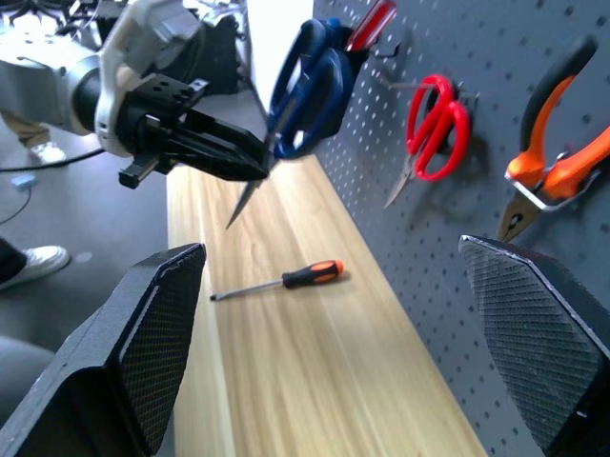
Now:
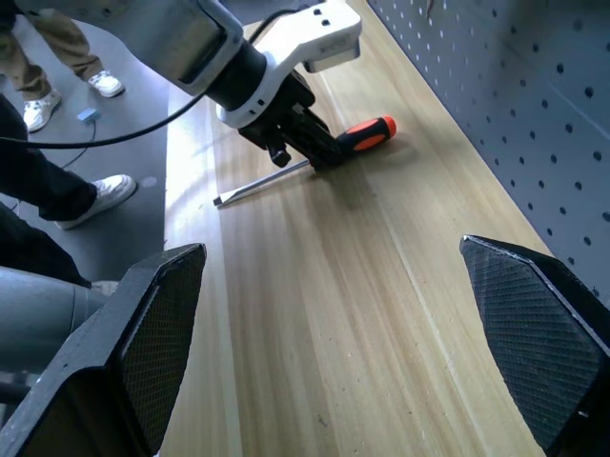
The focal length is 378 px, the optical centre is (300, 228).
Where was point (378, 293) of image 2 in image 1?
[328, 376]
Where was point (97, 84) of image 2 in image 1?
[41, 153]
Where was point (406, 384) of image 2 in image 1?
[346, 435]
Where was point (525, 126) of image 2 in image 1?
[417, 278]
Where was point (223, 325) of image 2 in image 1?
[221, 393]
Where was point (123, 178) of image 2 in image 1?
[58, 250]
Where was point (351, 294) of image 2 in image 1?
[311, 375]
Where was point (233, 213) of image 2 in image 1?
[225, 308]
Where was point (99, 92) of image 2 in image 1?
[41, 161]
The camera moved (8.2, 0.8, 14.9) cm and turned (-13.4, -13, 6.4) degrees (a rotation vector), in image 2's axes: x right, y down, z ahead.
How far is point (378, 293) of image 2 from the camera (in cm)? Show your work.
Match in image 1: (328, 376)
Lens distortion: small
Corrected for the turn = (328, 376) rotated by (13.4, 13, -6.4) degrees = (425, 277)
Disparity in x = 425 - 378 = 47 px
Pixels from centre = 425 - 300 = 125 px
Depth = (focal length * move right - pixels from centre * move ahead) / disparity = (378 * 8.2 - 125 * 14.9) / 47 = (3099.6 - 1862.5) / 47 = 1237.1 / 47 = 26.3 cm
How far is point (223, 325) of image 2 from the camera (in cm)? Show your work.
Match in image 1: (221, 393)
Lens distortion: small
Corrected for the turn = (221, 393) rotated by (13.4, 13, -6.4) degrees = (323, 296)
Disparity in x = 323 - 223 = 100 px
Pixels from centre = 323 - 300 = 23 px
Depth = (focal length * move right - pixels from centre * move ahead) / disparity = (378 * 8.2 - 23 * 14.9) / 100 = (3099.6 - 342.7) / 100 = 2756.9 / 100 = 27.6 cm
